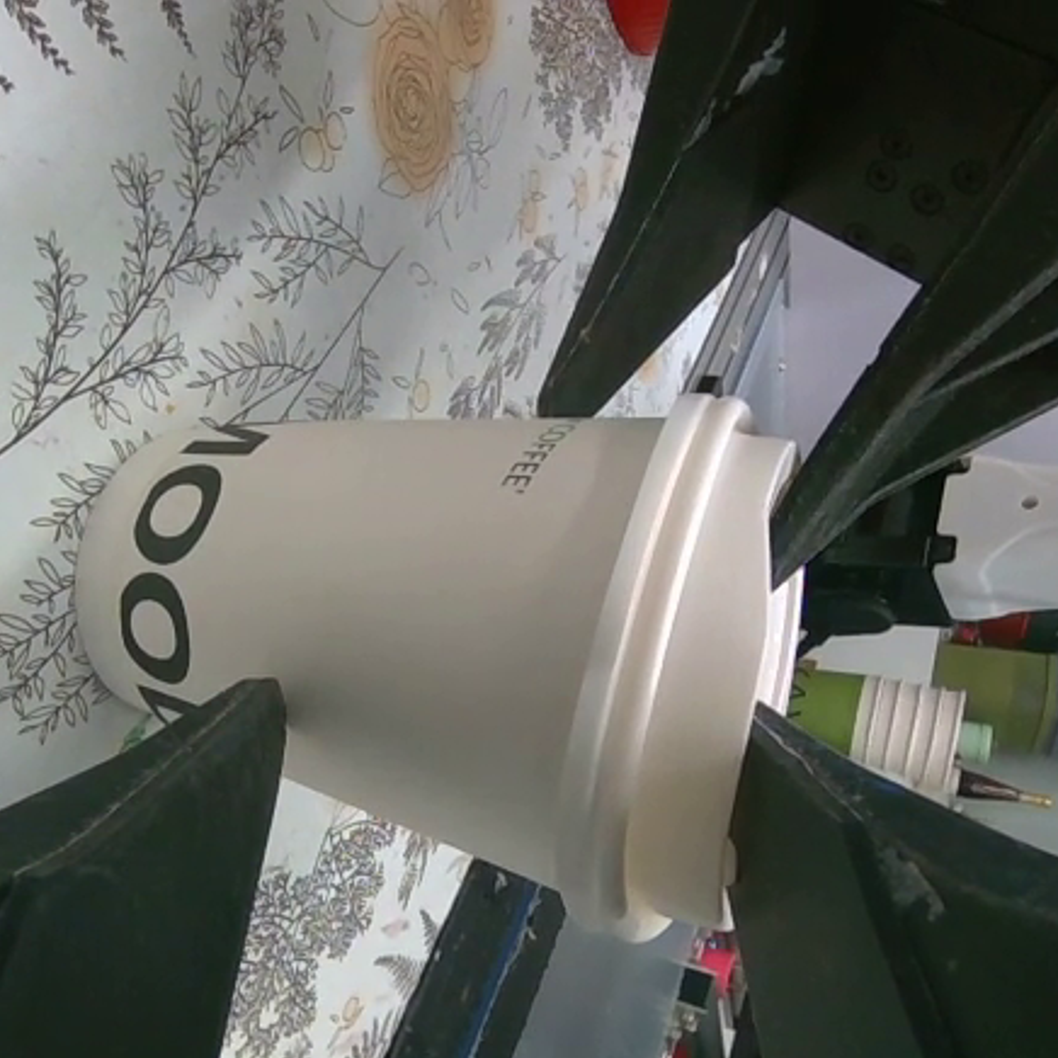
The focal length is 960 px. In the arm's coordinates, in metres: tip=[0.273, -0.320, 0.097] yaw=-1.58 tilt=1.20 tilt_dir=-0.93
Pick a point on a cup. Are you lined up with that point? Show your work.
Cup: pixel (520, 622)
Going straight down, the gripper lands at: (107, 629)
Error right in the image ≈ -0.014 m, ignoring height (the point only appears right of the landing spot because of the viewpoint)
Error up in the image ≈ 0.019 m
Image right, in the arm's axes = (cos(yaw), sin(yaw)) = (cos(-1.58), sin(-1.58)) = (-0.009, -1.000)
Image up, in the arm's axes = (-sin(yaw), cos(yaw)) = (1.000, -0.009)
Move = error right · image right + error up · image up = -0.014 · (-0.009, -1.000) + 0.019 · (1.000, -0.009) = (0.019, 0.014) m
New position = tip + move = (0.273, -0.320) + (0.019, 0.014) = (0.292, -0.306) m
Distance to move = √(0.019² + 0.014²) = 0.024 m
Lined up (within 0.02 m)? 0.024 ≥ 0.02, so no
